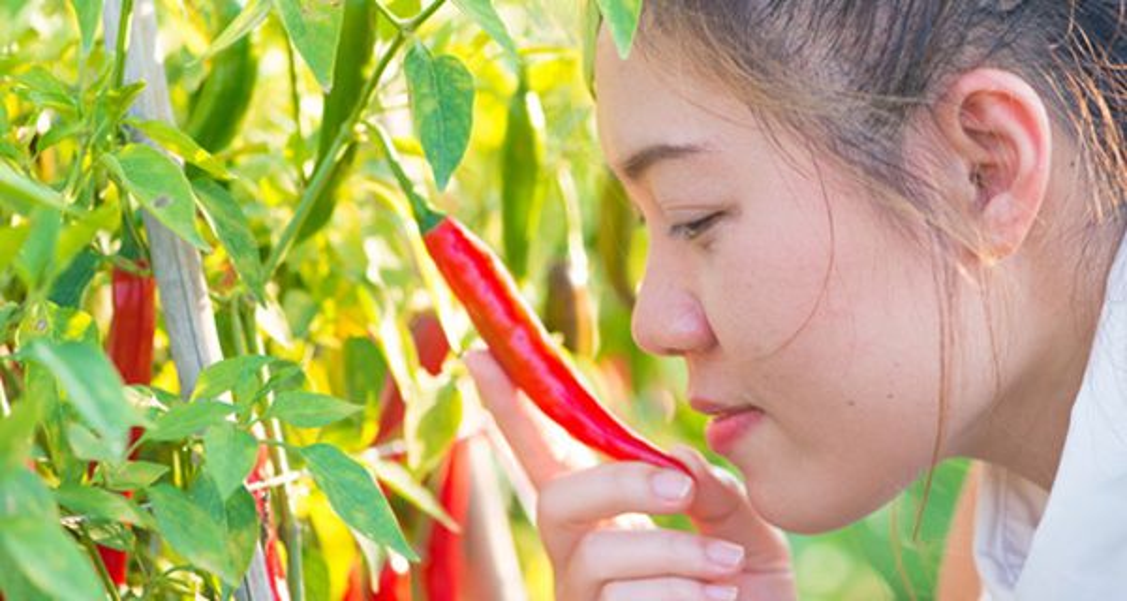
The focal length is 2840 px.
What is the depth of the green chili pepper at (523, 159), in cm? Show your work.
Endpoints: (521, 67), (521, 278)
Real size ≈ 7.9 cm
Size in pixels = 278 − 67 = 211 px
Depth = focal length × real size ÷ size in pixels = 2840 × 7.9 ÷ 211 = 106.3 cm
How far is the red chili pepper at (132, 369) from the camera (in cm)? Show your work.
Endpoints: (134, 272), (116, 585)
Real size ≈ 10.1 cm
Size in pixels = √((134 − 116)² + (585 − 272)²) = 314 px
Depth = focal length × real size ÷ size in pixels = 2840 × 10.1 ÷ 314 = 91.4 cm
